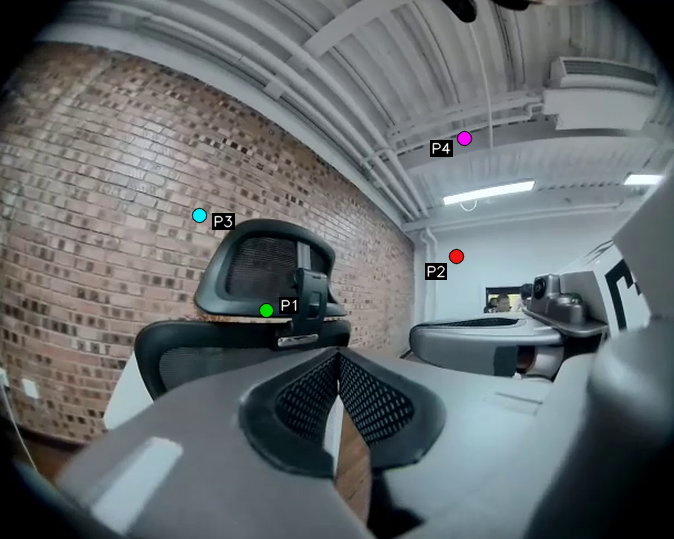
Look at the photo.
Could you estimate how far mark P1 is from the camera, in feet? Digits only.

0.9

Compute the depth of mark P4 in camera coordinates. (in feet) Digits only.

4.3

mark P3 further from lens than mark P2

No

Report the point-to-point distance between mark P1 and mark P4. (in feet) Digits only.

8.1

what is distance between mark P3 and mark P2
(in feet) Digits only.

11.8

